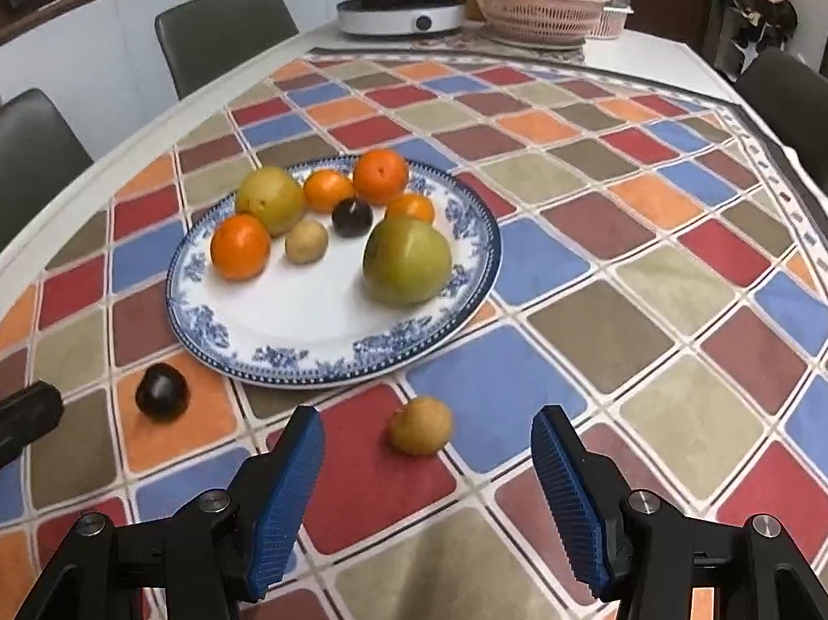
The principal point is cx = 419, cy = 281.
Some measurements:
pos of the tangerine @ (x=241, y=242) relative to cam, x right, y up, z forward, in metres (-0.110, 0.031, 0.248)
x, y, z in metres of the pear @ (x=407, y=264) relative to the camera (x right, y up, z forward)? (-0.010, 0.015, 0.222)
